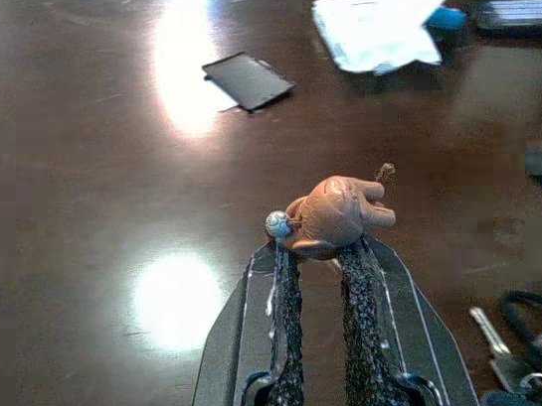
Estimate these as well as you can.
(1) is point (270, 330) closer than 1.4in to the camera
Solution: no
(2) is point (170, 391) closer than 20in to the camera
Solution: yes
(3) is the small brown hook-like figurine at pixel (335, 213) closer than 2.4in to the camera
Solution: no
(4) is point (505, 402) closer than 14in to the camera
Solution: yes
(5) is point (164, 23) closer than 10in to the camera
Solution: no
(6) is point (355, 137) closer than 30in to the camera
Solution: yes
